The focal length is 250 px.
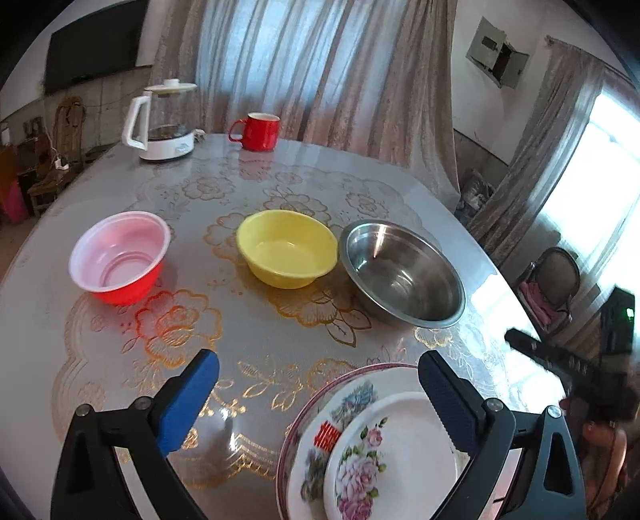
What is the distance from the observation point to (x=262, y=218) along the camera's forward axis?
287mm

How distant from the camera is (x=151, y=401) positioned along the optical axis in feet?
0.21

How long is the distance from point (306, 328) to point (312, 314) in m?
0.02

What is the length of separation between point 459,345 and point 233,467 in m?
0.30

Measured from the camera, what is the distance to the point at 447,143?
1513 mm

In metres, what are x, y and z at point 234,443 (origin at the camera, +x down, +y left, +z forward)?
(0.128, 0.066, 0.153)

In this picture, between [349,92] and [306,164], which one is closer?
[306,164]

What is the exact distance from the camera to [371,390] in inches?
7.05

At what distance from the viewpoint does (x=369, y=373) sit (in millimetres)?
185

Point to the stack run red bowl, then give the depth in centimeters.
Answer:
(120, 258), 21.9 centimeters

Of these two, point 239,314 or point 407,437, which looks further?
point 239,314

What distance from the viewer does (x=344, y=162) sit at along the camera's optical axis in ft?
2.04

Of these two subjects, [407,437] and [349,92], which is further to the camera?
[349,92]

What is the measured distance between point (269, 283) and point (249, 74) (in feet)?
5.34

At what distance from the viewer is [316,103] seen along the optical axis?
4.501ft

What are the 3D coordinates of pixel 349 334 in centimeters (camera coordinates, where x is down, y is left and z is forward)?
(5.9, -3.3, 25.6)

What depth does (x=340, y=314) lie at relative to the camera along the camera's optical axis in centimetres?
27.1

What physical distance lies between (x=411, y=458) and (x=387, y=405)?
68 mm
